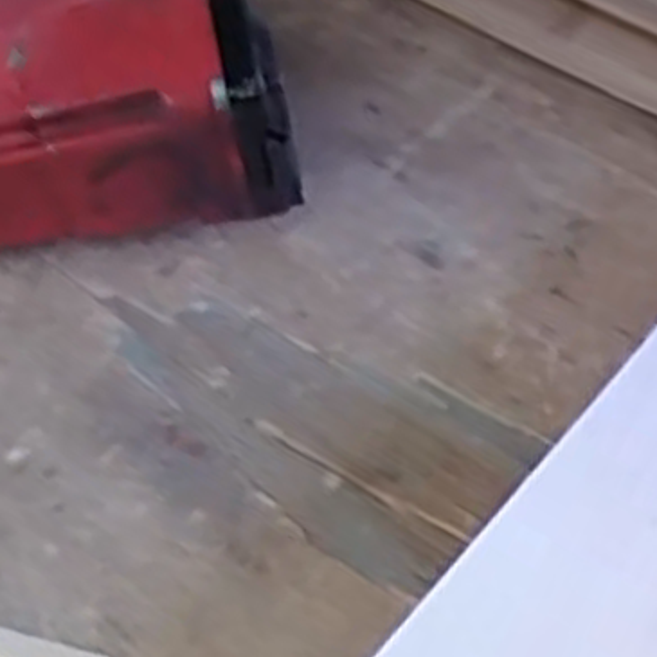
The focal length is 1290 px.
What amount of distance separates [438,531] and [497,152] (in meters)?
0.188

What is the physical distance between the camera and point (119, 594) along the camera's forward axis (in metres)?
0.400

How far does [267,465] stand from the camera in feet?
1.427

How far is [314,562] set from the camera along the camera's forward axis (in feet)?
1.356

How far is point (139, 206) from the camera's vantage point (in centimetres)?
45.2

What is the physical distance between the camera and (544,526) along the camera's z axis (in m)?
0.373

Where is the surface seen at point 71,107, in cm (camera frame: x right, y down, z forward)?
(-8.7, -7.5, 42.9)

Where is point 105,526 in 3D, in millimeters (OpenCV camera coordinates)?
(-73, 64, 415)

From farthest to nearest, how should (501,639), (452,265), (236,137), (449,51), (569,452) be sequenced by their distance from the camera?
1. (449,51)
2. (452,265)
3. (236,137)
4. (569,452)
5. (501,639)

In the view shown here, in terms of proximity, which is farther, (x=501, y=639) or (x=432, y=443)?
(x=432, y=443)

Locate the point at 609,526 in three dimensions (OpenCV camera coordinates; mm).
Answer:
(79, 56, 374)

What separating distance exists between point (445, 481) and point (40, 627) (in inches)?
5.60

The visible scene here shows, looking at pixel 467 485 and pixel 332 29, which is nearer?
pixel 467 485

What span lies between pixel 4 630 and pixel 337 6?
1.114 feet

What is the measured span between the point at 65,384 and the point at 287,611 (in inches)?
4.50

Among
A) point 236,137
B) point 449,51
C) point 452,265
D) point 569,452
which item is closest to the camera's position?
point 569,452

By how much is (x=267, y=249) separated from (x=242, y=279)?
0.059 ft

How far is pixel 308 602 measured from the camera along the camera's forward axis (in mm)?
404

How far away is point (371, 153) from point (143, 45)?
13.1 centimetres

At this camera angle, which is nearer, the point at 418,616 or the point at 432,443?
the point at 418,616

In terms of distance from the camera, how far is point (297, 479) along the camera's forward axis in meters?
0.431

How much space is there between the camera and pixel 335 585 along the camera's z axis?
410mm

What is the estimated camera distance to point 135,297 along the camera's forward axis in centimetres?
47.6
